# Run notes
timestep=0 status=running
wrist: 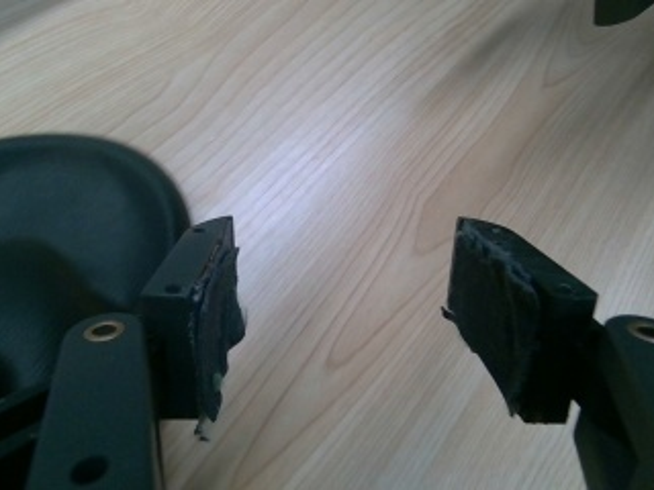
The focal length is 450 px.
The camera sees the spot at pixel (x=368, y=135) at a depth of 7.9 inches.
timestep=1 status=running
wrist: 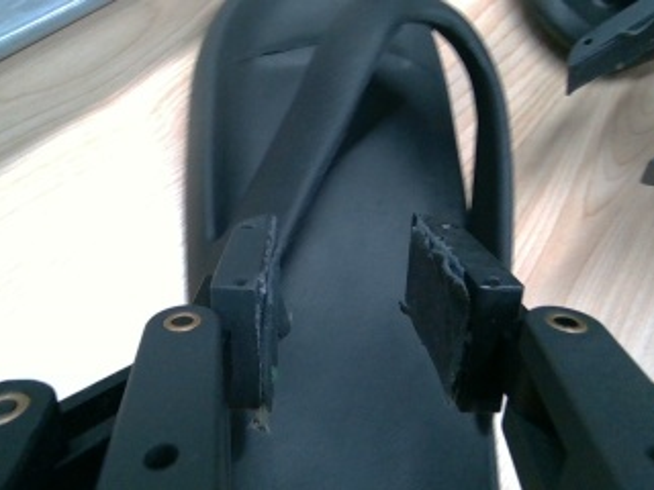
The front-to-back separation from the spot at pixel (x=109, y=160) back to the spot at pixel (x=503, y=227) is 1.3 inches.
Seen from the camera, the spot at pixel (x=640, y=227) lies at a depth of 9.2 inches.
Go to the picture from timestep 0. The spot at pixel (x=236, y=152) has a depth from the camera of 7.2 inches.
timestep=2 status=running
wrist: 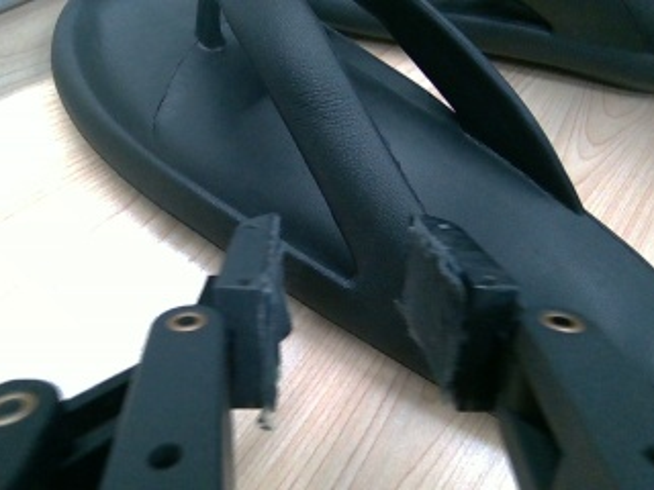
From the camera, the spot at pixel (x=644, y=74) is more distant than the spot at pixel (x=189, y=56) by 3.1 inches.
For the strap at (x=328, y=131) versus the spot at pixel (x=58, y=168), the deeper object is the spot at pixel (x=58, y=168).
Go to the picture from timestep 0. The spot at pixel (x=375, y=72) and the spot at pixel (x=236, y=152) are 3.3 inches apart.
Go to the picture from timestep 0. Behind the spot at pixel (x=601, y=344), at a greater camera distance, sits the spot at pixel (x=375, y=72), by 5.7 inches.
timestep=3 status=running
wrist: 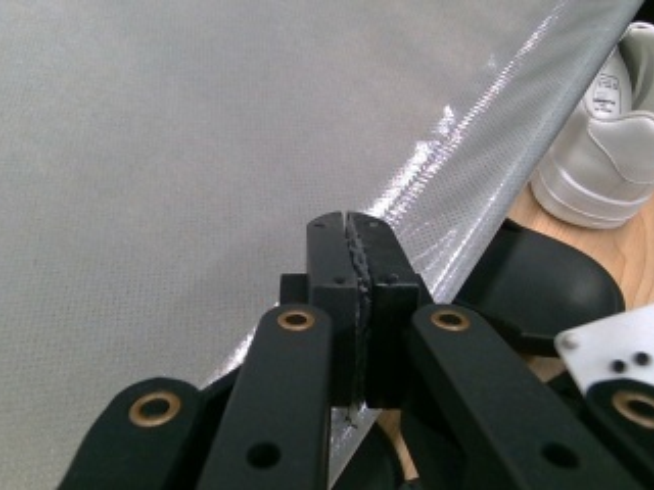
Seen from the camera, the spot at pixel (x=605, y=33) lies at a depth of 6.5 inches.
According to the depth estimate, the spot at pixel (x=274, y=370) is 2.5 inches from the camera.
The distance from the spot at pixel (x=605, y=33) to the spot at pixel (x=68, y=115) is 7.8 inches.
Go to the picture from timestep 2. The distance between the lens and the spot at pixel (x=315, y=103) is 5.2 inches.
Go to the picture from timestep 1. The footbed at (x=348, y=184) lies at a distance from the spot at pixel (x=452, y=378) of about 4.6 inches.
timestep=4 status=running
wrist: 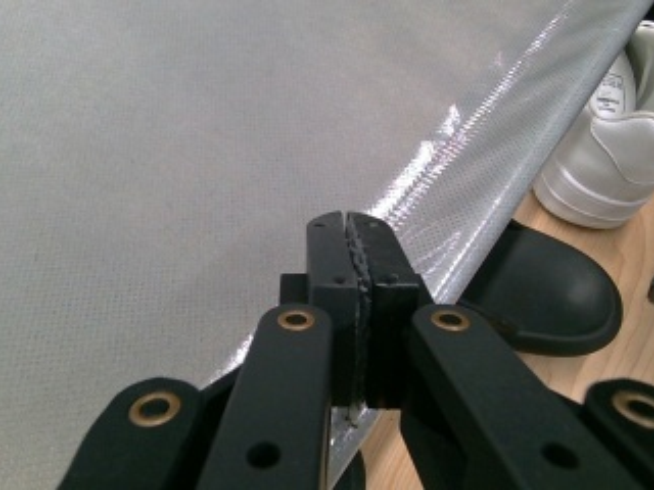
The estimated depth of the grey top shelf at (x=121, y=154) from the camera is 5.9 inches.
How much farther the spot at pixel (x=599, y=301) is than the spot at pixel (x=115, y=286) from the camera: 6.4 inches.
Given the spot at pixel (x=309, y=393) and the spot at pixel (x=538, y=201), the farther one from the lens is the spot at pixel (x=538, y=201).
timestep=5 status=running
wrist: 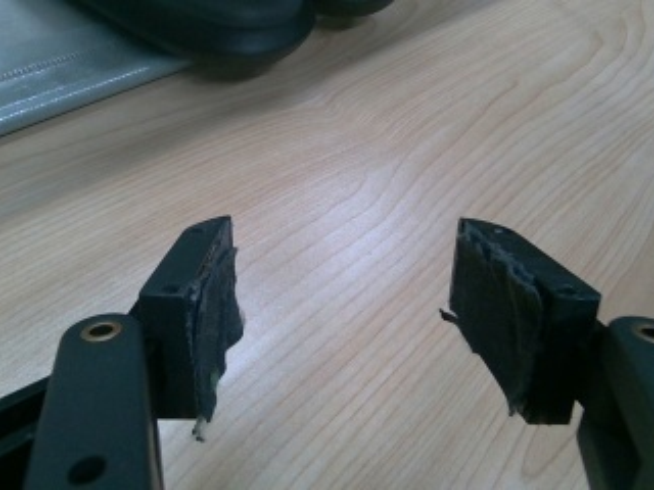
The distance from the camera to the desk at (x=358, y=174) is 8.7 inches.
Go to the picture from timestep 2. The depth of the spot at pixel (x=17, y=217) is 5.8 inches.
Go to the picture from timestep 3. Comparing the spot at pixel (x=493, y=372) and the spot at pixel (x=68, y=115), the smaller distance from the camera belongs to the spot at pixel (x=493, y=372).
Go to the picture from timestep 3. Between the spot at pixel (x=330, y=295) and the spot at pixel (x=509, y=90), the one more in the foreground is the spot at pixel (x=330, y=295).
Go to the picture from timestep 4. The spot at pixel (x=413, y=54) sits 6.6 inches from the camera.
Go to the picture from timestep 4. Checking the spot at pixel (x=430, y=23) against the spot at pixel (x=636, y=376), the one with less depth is the spot at pixel (x=430, y=23).
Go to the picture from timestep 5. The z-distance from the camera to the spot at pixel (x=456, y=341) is 7.3 inches.
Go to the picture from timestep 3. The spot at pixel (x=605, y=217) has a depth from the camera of 13.9 inches.
